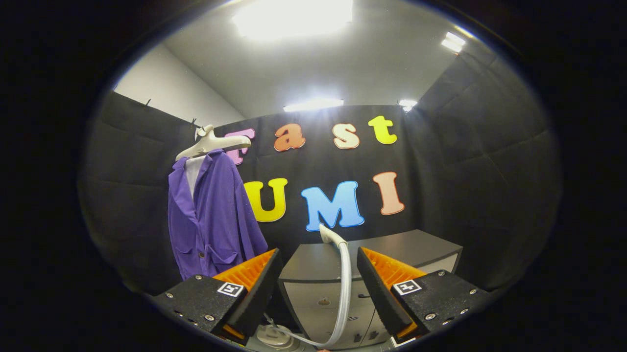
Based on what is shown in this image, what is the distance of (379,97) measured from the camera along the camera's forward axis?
262.9 centimetres

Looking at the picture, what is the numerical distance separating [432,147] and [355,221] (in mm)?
665

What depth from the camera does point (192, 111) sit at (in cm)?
141.9

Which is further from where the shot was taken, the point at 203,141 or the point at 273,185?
the point at 273,185

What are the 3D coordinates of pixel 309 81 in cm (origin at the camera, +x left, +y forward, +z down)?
(14.8, 222.3, -195.8)

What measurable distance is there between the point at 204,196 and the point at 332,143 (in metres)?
0.837

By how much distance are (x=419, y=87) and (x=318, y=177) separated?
9.822 feet

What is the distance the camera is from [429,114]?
695 millimetres

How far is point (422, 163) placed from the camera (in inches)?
31.79

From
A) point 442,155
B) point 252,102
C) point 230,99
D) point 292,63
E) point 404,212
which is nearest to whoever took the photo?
point 442,155

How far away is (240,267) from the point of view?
3.81 inches

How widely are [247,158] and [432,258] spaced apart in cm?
117.1

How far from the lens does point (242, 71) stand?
1.642 m

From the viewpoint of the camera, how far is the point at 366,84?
2.255 meters

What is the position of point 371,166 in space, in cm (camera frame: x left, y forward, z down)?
(-32.3, 94.0, -10.6)

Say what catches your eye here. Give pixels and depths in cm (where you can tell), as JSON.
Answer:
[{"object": "black cloth wall", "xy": [470, 176]}, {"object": "purple jacket", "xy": [210, 215], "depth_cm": 37.6}, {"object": "white hanger", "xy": [213, 141]}, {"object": "grey cabinet", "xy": [391, 252], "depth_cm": 41.3}]

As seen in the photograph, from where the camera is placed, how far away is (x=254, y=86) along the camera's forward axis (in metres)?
2.136

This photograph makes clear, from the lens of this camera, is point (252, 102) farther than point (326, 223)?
Yes
